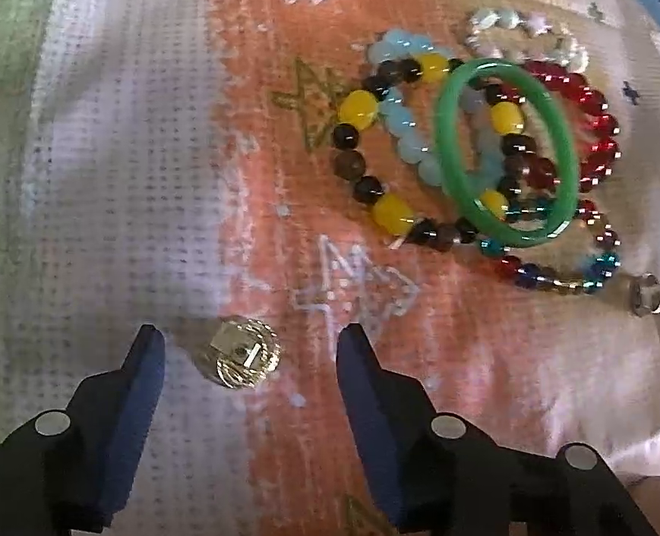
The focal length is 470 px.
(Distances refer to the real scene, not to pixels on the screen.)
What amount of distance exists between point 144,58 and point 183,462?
0.135m

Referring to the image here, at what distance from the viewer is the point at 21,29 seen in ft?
0.433

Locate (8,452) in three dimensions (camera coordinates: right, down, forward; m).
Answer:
(-0.053, 0.034, 0.062)

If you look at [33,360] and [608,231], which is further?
[608,231]

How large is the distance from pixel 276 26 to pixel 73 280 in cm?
12.1

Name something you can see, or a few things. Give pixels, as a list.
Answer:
- small gold ring [243,363]

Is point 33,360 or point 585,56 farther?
point 585,56

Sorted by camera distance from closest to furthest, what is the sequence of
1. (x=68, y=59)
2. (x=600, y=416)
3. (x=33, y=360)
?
(x=33, y=360), (x=68, y=59), (x=600, y=416)

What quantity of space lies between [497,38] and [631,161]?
0.096 meters

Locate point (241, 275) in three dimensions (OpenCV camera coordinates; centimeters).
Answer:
(-2.6, 0.2, 13.7)

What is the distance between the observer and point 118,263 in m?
0.127

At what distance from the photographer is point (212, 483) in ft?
0.395

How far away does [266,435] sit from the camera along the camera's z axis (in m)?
0.129

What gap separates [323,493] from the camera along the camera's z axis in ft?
0.426

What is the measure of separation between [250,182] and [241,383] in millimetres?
62

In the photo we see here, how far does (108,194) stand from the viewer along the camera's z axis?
0.130 meters

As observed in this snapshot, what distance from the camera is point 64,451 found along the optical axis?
0.068 m

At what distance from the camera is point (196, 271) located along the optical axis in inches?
5.26
